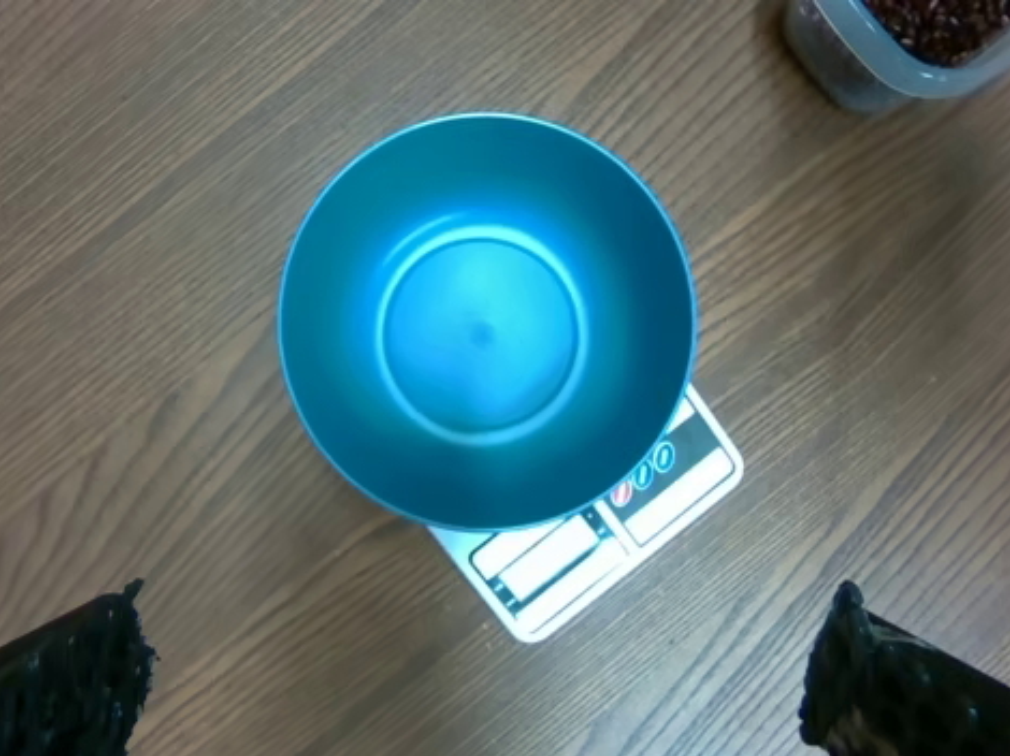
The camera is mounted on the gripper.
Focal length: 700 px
Measured side to side, is the light blue bowl larger than 0.38 m?
no
Let me know the depth of the white scale.
about 0.362 m
Along the viewing direction, how far away is the light blue bowl?
about 0.342 m
